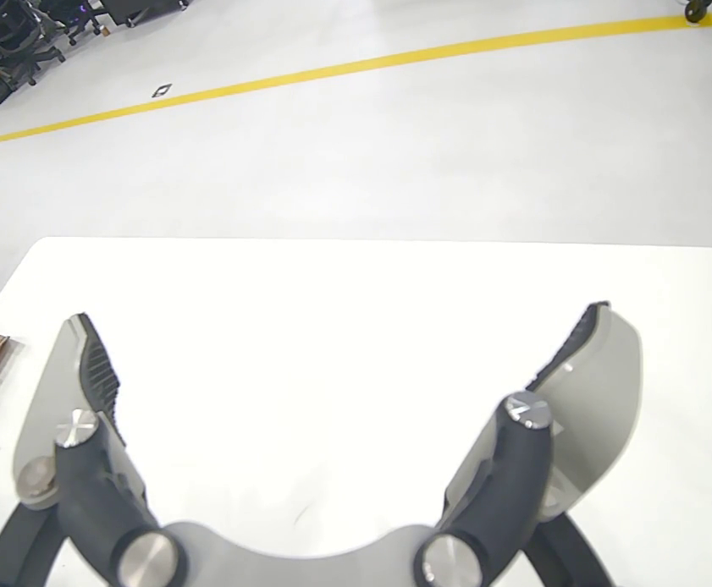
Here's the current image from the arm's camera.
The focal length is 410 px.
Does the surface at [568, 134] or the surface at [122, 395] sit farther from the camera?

The surface at [568, 134].

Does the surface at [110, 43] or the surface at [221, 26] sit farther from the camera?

The surface at [110, 43].

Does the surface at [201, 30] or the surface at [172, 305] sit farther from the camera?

The surface at [201, 30].

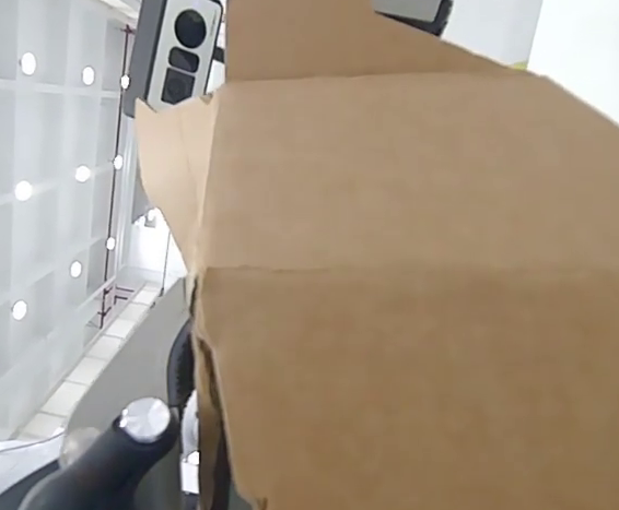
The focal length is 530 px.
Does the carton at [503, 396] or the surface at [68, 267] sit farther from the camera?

The surface at [68, 267].

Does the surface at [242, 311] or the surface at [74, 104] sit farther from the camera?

The surface at [74, 104].

